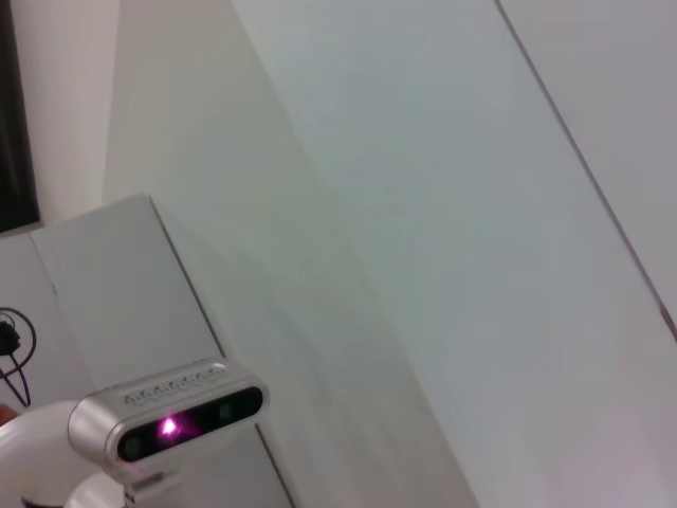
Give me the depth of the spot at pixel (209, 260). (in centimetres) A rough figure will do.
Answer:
135cm
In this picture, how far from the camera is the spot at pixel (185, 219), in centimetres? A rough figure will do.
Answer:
137cm
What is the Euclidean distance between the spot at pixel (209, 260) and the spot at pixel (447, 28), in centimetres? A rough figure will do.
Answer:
95cm
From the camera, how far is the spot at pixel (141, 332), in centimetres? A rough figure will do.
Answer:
139cm
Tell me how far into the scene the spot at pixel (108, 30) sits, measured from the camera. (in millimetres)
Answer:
1301mm
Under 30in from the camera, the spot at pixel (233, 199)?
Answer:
no
